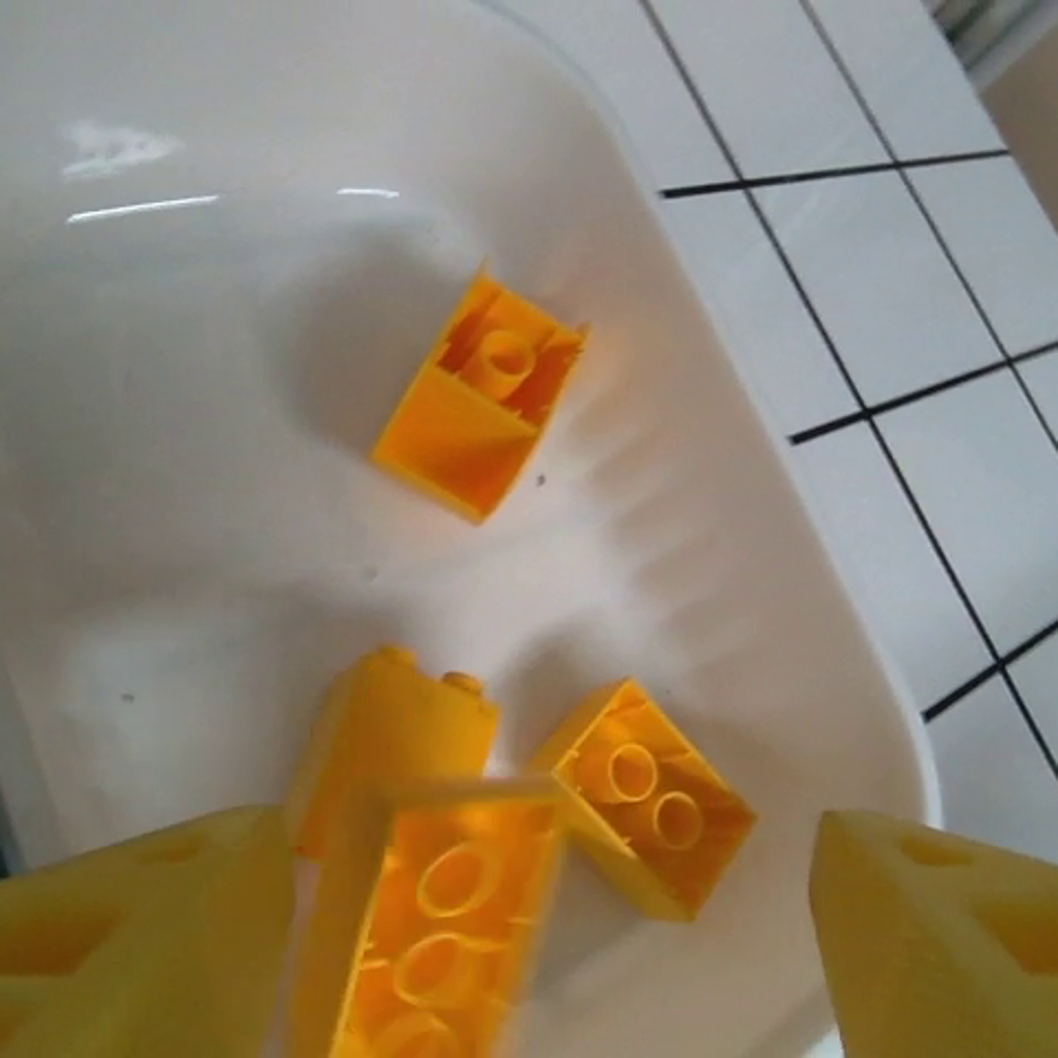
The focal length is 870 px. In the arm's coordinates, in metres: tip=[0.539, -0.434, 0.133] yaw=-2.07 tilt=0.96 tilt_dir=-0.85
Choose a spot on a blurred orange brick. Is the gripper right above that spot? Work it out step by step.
Blurred orange brick: pixel (426, 926)
Spot straight below the gripper: (397, 874)
Offset right in the image ≈ 0.006 m
Offset up in the image ≈ -0.007 m
Image right, in the arm's axes = (cos(yaw), sin(yaw)) = (cos(-2.07), sin(-2.07)) = (-0.479, -0.878)
Image up, in the arm's axes = (-sin(yaw), cos(yaw)) = (0.878, -0.479)
Move = offset right × image right + offset up × image up = 0.006 × (-0.479, -0.878) + (-0.007) × (0.878, -0.479) = (-0.009, -0.002) m
Goal = tip + move = (0.539, -0.434) + (-0.009, -0.002) = (0.530, -0.436) m
Distance to move = √((-0.009)² + (-0.002)²) = 0.009 m
Lined up (within 0.02 m)? 0.009 < 0.02, so yes
